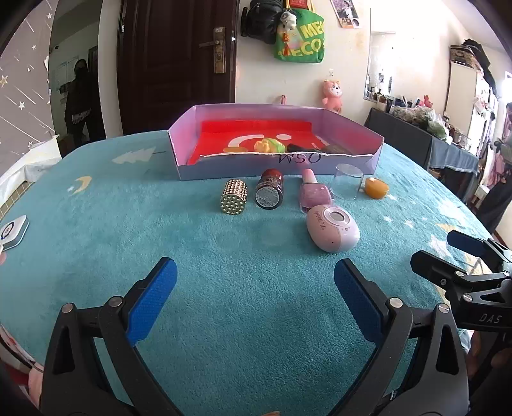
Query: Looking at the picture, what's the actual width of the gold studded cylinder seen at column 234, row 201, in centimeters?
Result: Around 2.4 centimeters.
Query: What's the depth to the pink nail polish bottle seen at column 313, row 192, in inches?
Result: Around 7.9 inches.
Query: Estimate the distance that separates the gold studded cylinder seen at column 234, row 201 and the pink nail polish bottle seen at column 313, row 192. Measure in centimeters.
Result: Around 8.2 centimeters.
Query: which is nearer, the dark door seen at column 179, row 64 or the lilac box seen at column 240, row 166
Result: The lilac box.
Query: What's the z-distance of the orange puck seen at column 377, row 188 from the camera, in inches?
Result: Around 8.9 inches.
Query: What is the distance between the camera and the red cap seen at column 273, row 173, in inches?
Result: Around 8.8 inches.
